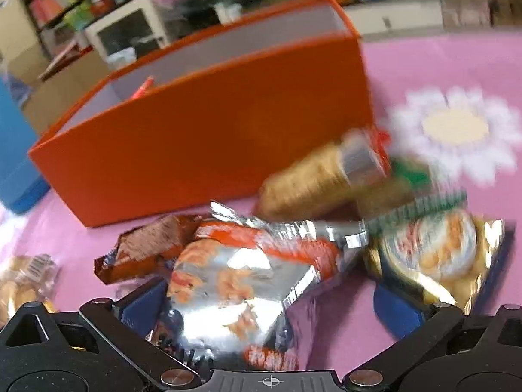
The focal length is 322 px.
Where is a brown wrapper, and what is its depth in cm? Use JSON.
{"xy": [148, 247], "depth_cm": 17.3}
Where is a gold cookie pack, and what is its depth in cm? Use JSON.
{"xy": [441, 249], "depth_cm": 13.9}
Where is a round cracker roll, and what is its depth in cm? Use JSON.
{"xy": [320, 180], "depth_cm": 16.6}
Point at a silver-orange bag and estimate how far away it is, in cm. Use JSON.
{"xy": [252, 284], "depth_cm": 12.9}
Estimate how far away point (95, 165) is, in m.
0.22
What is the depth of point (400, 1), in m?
1.12
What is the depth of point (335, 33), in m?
0.29
